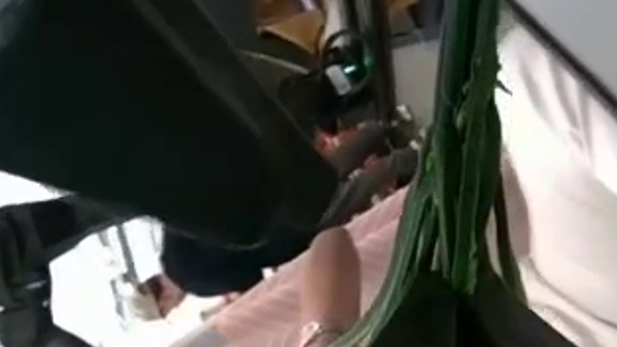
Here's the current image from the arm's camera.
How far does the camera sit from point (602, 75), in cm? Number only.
28.9
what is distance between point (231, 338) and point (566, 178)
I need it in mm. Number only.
1539
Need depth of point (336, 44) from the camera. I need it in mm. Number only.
645
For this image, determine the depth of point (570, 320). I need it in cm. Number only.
62.3
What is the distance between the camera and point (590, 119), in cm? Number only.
42.5
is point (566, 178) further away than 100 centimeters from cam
Nope
